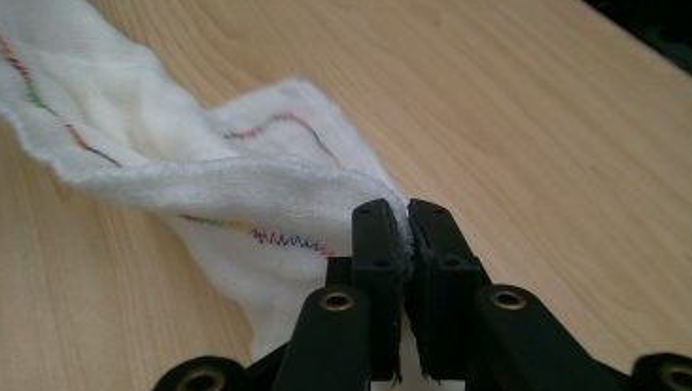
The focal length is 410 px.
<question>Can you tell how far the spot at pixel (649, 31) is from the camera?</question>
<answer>178.5 centimeters.</answer>
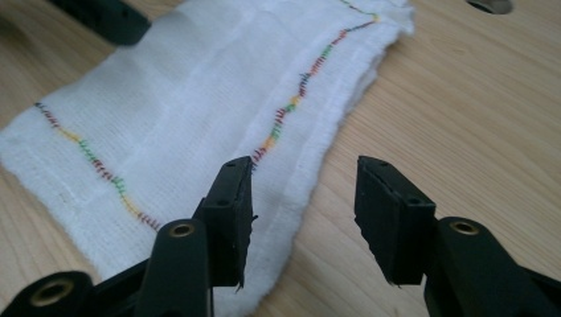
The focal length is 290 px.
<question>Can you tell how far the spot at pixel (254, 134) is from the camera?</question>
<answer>16.1 centimeters.</answer>
